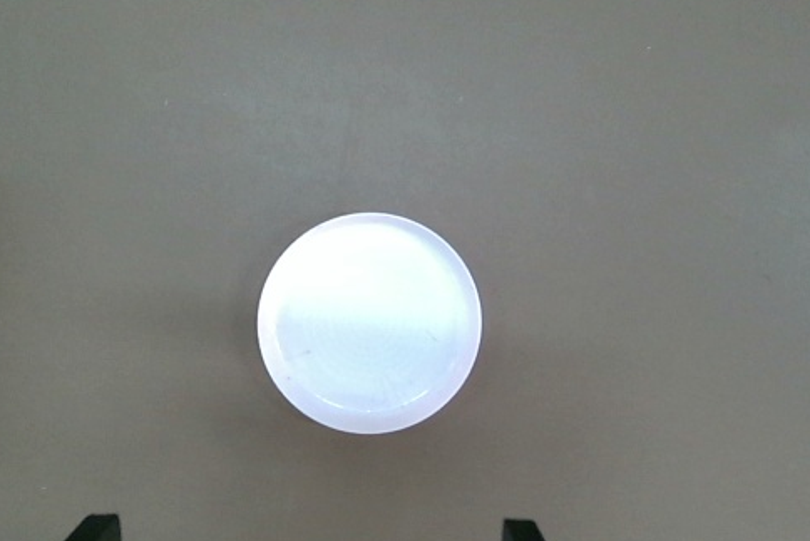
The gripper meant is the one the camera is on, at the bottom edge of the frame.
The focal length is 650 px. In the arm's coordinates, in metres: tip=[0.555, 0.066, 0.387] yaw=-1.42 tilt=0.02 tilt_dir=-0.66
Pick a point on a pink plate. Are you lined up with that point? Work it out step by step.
Pink plate: at (370, 320)
Going straight down, the gripper lands at: (338, 322)
Error right in the image: about 0.028 m
Error up in the image: about 0.002 m
Image right, in the arm's axes = (cos(yaw), sin(yaw)) = (cos(-1.42), sin(-1.42)) = (0.150, -0.989)
Image up, in the arm's axes = (-sin(yaw), cos(yaw)) = (0.989, 0.150)
Move = error right * image right + error up * image up = 0.028 * (0.150, -0.989) + 0.002 * (0.989, 0.150) = (0.006, -0.027) m
New position = tip + move = (0.555, 0.066) + (0.006, -0.027) = (0.561, 0.039) m
Length of the move = sqrt(0.006^2 + (-0.027)^2) = 0.028 m
Lined up (within 0.02 m)? 0.028 >= 0.02, so no
